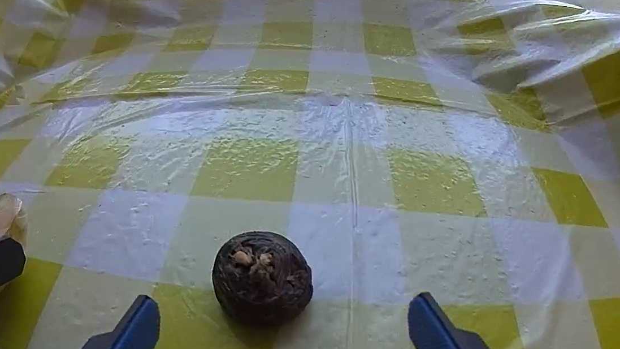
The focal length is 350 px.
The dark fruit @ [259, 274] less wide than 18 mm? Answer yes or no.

no

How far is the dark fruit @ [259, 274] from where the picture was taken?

12.4 cm

